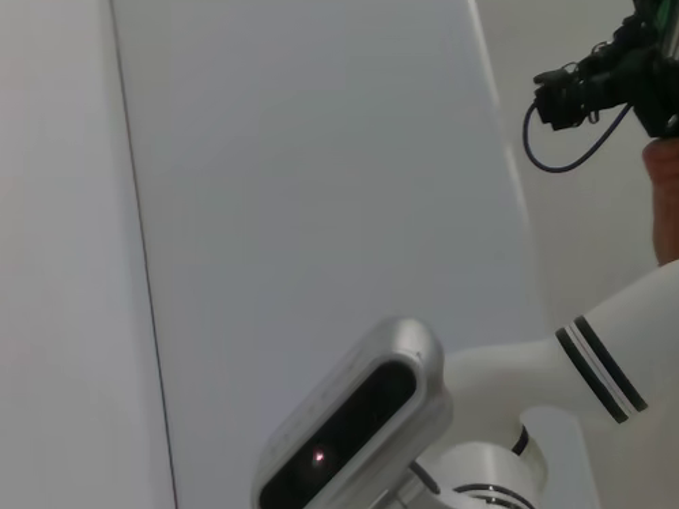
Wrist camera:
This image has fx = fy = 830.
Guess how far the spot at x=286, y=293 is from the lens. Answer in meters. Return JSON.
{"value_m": 0.832}
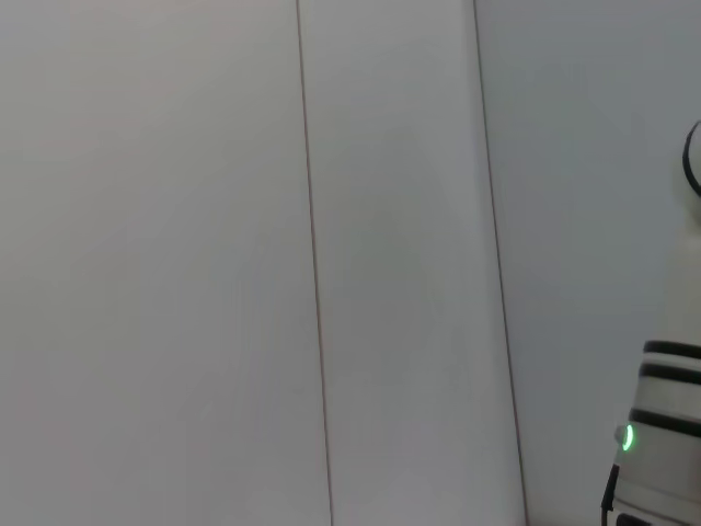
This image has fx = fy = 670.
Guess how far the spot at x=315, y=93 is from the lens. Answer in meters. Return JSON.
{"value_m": 0.656}
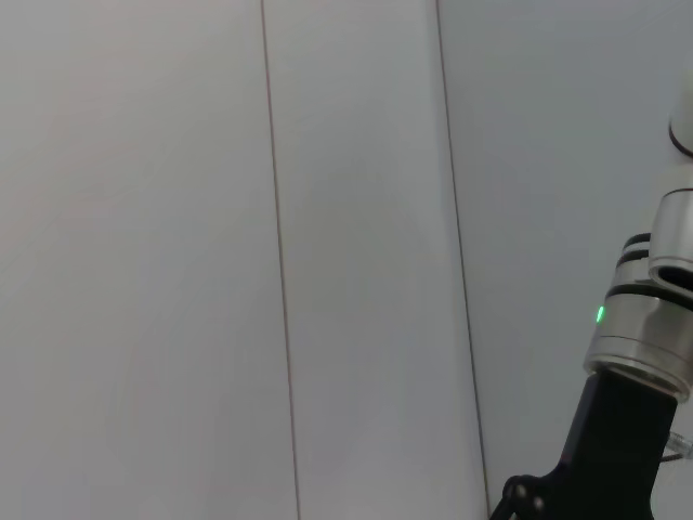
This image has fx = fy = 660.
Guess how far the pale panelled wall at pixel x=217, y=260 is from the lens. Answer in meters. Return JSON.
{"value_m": 0.532}
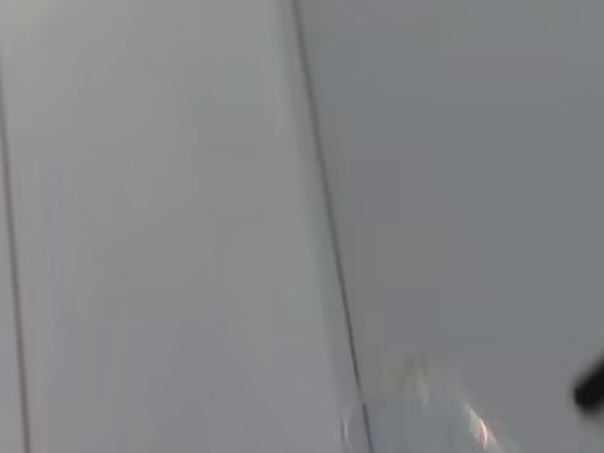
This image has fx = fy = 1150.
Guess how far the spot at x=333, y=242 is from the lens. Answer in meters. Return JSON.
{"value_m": 1.017}
